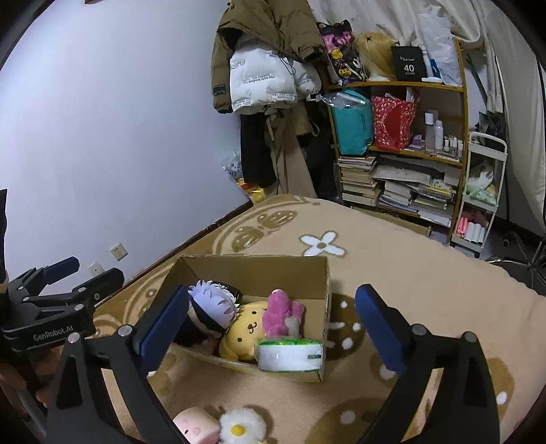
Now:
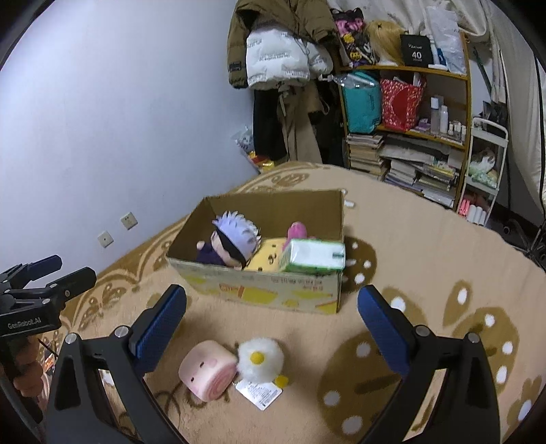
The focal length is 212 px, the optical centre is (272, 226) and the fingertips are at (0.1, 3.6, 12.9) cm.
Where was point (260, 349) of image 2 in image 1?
[241, 422]
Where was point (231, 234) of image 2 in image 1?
[206, 305]
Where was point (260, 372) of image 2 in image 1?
[241, 441]
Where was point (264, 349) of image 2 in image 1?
[245, 421]
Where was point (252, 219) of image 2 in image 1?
[230, 283]
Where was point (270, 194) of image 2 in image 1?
[248, 257]
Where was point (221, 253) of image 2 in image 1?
[198, 325]
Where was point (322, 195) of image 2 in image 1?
[304, 261]
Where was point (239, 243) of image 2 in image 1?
[215, 315]
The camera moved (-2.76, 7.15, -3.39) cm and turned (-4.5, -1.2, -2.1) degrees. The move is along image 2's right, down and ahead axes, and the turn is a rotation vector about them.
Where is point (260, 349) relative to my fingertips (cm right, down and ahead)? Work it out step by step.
In image 1: (241, 422)
Lens distortion: too large to triangulate
Depth: about 22.0 cm
Right of the camera: about -1.4 cm
Down from the camera: about 14.6 cm
From the fingertips = (right, down, depth) - fingertips = (-1.4, 14.6, 22.0) - (0.1, 3.6, 12.9) = (-1.5, 11.0, 9.1) cm
Between the fingers? no
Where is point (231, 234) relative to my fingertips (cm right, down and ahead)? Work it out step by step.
In image 1: (206, 305)
Lens distortion: too large to triangulate
Depth: about 30.4 cm
Right of the camera = (x - centre x) * depth / focal length = (231 - 272) * 30.4 / 212 = -5.9 cm
Down from the camera = (y - centre y) * depth / focal length = (234 - 226) * 30.4 / 212 = 1.1 cm
From the fingertips = (right, down, depth) - fingertips = (-5.9, 1.1, 30.4) - (0.1, 3.6, 12.9) = (-6.0, -2.5, 17.5) cm
Between the fingers? no
